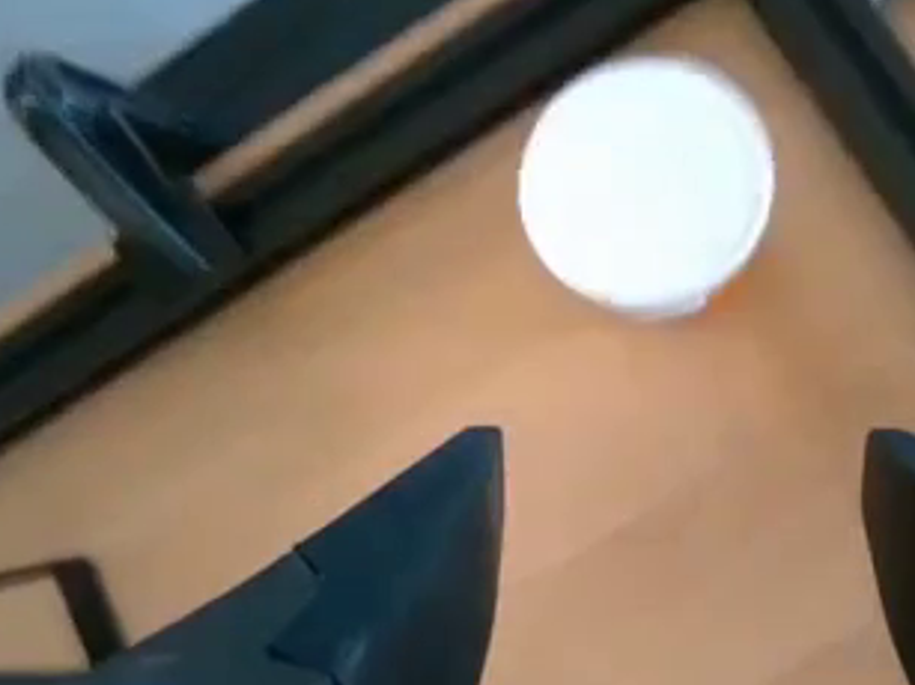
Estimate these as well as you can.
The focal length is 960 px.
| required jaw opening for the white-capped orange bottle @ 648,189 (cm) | 4.5 |
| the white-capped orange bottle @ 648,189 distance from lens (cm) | 17.1 |
